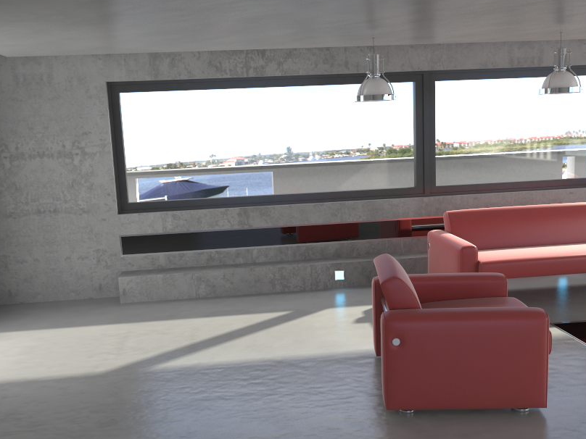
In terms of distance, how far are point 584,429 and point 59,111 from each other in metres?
6.00

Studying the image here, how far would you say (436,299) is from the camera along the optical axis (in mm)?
4998

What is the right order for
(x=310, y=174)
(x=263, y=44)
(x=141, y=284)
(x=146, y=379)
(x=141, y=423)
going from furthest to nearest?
1. (x=310, y=174)
2. (x=141, y=284)
3. (x=263, y=44)
4. (x=146, y=379)
5. (x=141, y=423)

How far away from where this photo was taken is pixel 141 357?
5.43 meters

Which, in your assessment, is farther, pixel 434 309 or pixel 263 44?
pixel 263 44

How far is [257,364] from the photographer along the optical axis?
5159 millimetres

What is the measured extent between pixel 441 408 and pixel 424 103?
14.7 feet

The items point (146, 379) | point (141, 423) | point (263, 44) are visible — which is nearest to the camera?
point (141, 423)

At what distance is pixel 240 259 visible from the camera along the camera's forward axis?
7.62m

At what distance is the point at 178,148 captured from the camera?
751 centimetres

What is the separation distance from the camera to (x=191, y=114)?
24.5 ft

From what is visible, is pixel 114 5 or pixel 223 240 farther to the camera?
pixel 223 240

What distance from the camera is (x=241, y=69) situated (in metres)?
7.32

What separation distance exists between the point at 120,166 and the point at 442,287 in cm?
414

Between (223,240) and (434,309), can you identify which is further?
(223,240)

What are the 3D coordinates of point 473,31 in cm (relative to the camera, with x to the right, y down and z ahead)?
(161, -167, 574)

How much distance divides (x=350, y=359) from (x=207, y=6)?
2.89 m

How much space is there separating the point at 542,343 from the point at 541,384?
27 cm

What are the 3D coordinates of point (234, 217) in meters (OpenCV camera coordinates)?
(-0.68, -0.02, 7.55)

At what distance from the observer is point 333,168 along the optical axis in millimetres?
7750

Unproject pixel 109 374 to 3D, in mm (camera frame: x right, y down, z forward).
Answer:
(-1453, 1229, 5081)

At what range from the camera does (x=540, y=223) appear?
279 inches

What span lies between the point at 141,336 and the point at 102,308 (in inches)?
47.9
